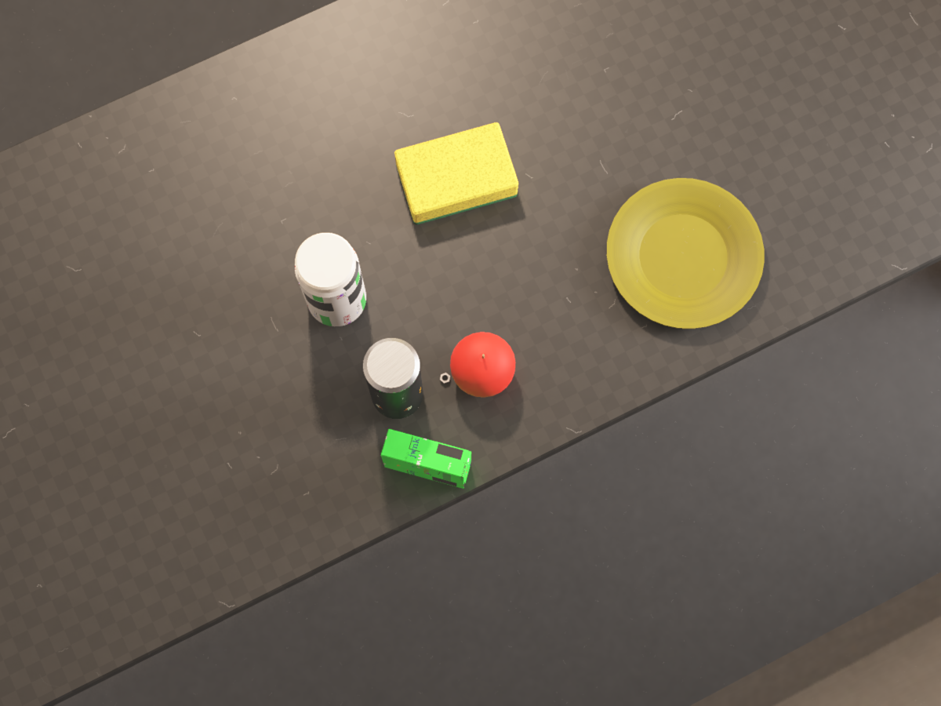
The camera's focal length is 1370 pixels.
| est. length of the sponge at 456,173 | 0.4 ft |
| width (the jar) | 0.2 ft |
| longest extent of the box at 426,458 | 0.3 ft |
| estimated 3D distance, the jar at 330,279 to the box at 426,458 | 0.6 ft |
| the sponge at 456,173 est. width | 0.3 ft |
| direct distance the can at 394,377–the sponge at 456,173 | 0.9 ft |
